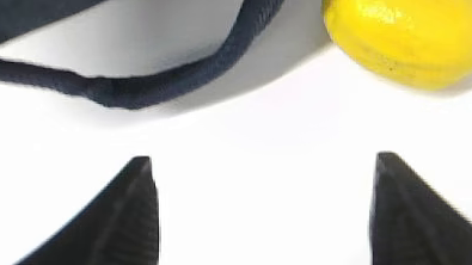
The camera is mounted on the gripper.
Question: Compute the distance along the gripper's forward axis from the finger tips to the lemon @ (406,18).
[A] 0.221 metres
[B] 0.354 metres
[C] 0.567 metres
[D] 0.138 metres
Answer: [D] 0.138 metres

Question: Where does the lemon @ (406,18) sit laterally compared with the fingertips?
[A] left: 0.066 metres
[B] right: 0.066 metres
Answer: [B] right: 0.066 metres

